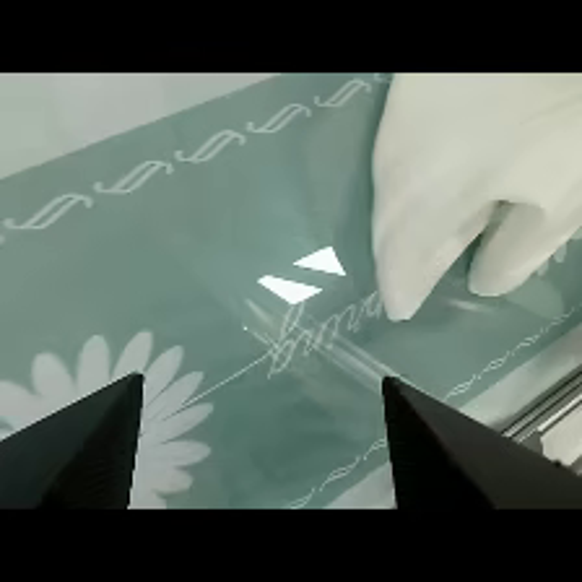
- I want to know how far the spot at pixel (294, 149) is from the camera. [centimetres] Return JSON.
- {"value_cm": 28.1}
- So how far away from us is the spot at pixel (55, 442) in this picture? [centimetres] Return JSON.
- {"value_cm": 8.6}
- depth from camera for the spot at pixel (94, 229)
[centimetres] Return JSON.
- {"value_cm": 24.3}
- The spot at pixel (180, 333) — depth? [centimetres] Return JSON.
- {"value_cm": 28.1}
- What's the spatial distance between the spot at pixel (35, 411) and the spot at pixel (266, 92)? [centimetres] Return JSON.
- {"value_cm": 16.4}
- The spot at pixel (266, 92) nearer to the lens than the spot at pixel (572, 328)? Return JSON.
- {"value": true}
